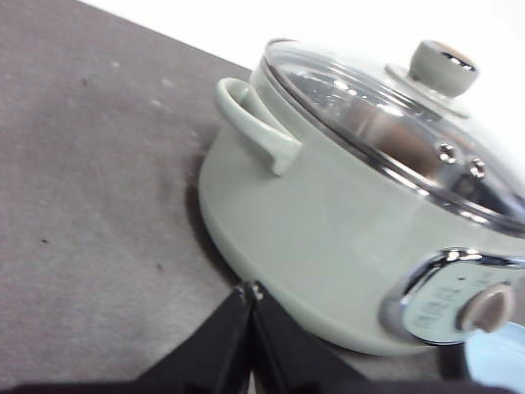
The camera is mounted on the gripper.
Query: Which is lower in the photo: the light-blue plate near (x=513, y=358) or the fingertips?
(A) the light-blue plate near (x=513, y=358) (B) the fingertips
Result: (A)
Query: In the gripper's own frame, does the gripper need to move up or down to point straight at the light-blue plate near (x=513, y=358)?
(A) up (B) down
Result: (B)
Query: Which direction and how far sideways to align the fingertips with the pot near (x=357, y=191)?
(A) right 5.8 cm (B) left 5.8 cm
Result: (A)
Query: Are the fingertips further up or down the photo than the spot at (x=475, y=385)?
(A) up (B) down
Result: (A)
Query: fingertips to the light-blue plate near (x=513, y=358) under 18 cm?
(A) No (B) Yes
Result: (A)
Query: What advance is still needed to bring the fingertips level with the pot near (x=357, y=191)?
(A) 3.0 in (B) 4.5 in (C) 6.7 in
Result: (B)
